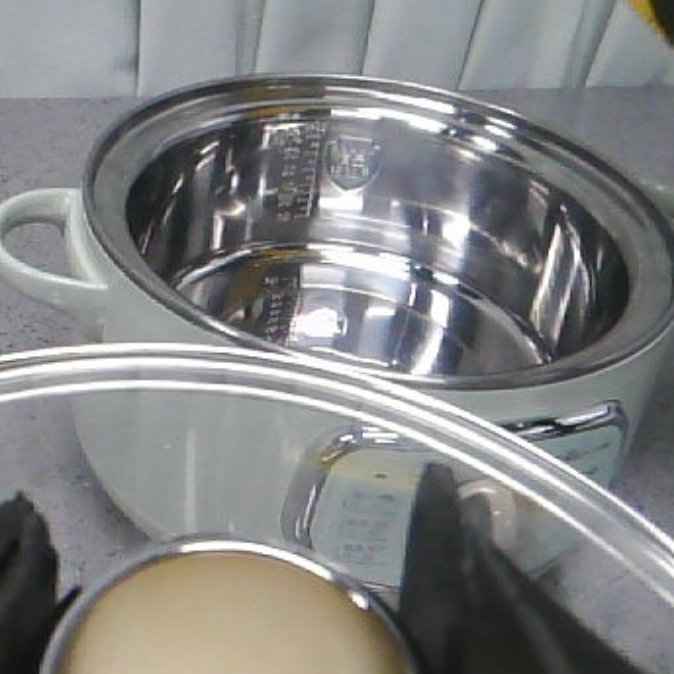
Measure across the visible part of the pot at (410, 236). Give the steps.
Real span ≈ 22.3 cm
Edges: (88, 164), (671, 329)
Span in the image = sqrt((671 - 88)^2 + (329 - 164)^2) = 606 px
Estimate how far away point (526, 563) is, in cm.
20.8
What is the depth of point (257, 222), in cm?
48.1
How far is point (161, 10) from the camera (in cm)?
71.5
